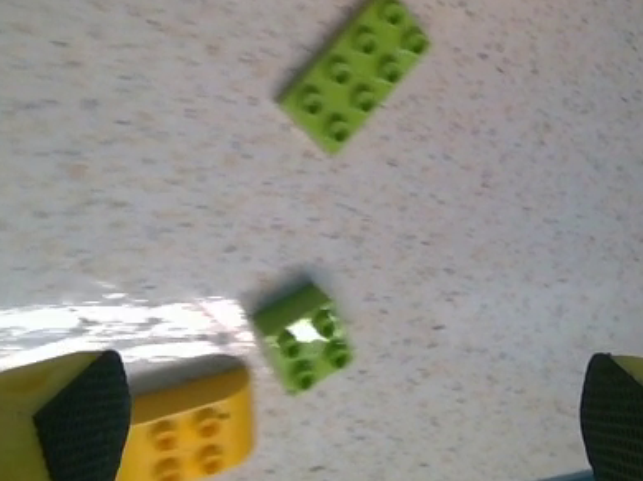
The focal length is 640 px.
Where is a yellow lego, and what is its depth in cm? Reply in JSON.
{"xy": [185, 432], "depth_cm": 23.9}
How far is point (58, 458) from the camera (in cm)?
7.3
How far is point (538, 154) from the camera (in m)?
0.317
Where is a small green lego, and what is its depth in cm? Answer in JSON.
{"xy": [300, 336], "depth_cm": 25.3}
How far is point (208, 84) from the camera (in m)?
0.238
